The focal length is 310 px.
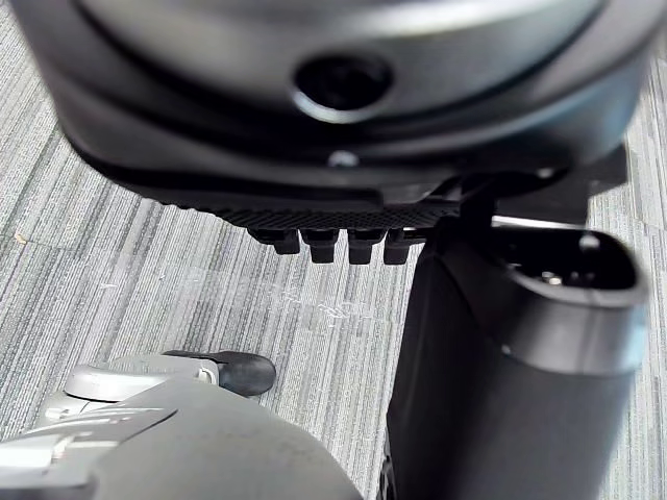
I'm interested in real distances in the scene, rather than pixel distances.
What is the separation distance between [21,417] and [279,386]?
401 millimetres

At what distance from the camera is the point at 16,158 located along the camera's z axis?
19.99 inches

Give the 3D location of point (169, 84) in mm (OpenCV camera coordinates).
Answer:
(-23, -24, 41)

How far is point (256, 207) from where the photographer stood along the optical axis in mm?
60

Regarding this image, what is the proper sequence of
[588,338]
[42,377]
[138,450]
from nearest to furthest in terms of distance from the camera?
[588,338] < [138,450] < [42,377]

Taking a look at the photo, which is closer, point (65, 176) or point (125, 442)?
point (125, 442)

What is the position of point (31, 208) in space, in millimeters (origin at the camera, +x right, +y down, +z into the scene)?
(-520, -97, 505)

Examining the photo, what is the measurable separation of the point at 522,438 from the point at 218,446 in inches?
2.79

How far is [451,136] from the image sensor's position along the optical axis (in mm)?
45

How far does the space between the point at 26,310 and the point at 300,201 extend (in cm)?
66.8

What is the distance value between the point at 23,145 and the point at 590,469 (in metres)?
0.785

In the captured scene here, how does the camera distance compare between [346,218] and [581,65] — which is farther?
[346,218]

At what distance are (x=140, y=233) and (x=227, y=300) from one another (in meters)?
0.186

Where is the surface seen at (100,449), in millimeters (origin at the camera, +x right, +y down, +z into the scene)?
(-54, 40, 67)

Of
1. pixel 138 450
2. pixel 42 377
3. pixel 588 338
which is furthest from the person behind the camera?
pixel 42 377

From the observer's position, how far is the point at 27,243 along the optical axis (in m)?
0.498

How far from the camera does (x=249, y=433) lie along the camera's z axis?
0.307ft

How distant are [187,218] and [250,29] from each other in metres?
0.585

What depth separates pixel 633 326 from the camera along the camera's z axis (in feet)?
0.128

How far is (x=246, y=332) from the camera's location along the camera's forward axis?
1.817 ft

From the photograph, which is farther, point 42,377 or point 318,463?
point 42,377

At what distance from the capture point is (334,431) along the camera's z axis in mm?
577

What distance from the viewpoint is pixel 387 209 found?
6.6 cm
